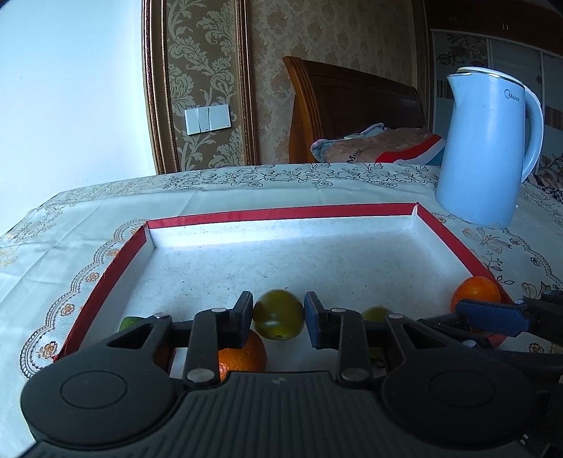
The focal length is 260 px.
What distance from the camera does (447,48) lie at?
2.206 m

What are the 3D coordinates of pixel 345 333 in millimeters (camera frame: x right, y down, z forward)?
(23, 33, 82)

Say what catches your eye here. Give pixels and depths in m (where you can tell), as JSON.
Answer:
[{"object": "red-rimmed tray", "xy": [281, 212], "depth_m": 0.280}, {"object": "orange", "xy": [243, 354]}, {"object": "green fruit", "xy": [278, 319], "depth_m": 0.138}]

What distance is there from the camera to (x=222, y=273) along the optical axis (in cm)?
24.3

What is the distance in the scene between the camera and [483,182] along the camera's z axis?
28.8cm

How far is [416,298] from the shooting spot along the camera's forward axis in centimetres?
19.8

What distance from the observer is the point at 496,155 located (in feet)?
0.864

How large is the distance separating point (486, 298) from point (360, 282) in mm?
112

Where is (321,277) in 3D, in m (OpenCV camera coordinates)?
(0.038, 0.038, 0.232)

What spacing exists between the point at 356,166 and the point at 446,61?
11.061 feet

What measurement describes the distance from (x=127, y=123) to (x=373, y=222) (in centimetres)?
78.3

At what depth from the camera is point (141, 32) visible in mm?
551

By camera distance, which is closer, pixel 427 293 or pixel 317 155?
pixel 427 293

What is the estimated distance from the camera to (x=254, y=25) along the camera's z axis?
847 millimetres

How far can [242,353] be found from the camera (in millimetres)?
132

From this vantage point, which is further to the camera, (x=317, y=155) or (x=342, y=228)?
(x=317, y=155)

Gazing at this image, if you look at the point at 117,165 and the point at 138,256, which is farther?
the point at 117,165

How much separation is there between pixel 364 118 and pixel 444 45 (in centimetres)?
253.4
